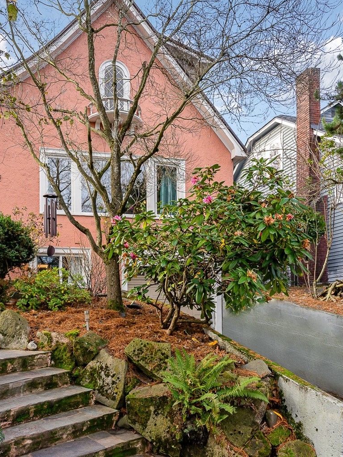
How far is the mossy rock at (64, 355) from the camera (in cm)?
485.5
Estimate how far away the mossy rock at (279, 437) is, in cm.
399.0
